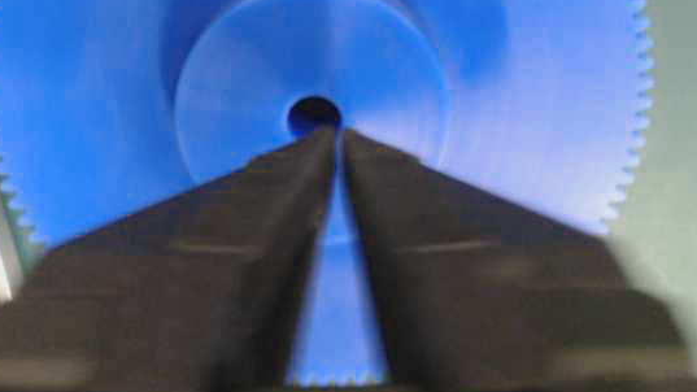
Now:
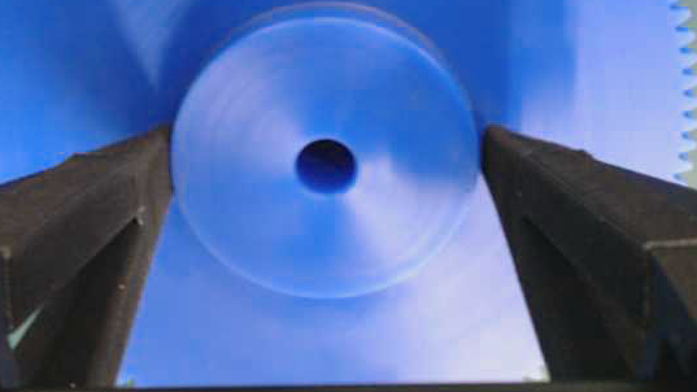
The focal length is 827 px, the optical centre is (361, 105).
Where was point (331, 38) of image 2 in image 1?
[308, 3]
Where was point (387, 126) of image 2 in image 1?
[365, 81]
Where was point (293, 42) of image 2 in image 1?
[275, 9]
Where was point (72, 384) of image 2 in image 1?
on the gripper
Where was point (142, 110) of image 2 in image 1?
[147, 85]
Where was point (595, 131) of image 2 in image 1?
[558, 78]
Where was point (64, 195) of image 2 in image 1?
on the gripper
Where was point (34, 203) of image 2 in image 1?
on the gripper
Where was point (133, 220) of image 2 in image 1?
on the gripper
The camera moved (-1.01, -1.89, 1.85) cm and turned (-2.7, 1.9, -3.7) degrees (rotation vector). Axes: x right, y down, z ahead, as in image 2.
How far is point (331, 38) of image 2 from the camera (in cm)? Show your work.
In image 1: (308, 3)
Lens distortion: small
With the camera's turn undone = (308, 3) rotated by (2.7, -1.9, 3.7) degrees = (288, -41)
Disparity in y = -41 - 38 = -79 px
Pixels from centre = -41 - 105 = -146 px
Depth = (focal length * move down - pixels from centre * move ahead) / disparity = (827 * (-1.89) - (-146) * 1.85) / (-79) = (-1563.03 - (-270.1)) / (-79) = -1292.93 / (-79) = 16.4 cm
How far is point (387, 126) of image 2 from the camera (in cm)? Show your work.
In image 1: (365, 81)
Lens distortion: small
With the camera's turn undone = (365, 81) rotated by (2.7, -1.9, 3.7) degrees = (340, 41)
Disparity in y = 41 - 126 = -85 px
Pixels from centre = 41 - 105 = -64 px
Depth = (focal length * move down - pixels from centre * move ahead) / disparity = (827 * (-1.89) - (-64) * 1.85) / (-85) = (-1563.03 - (-118.4)) / (-85) = -1444.63 / (-85) = 17.0 cm
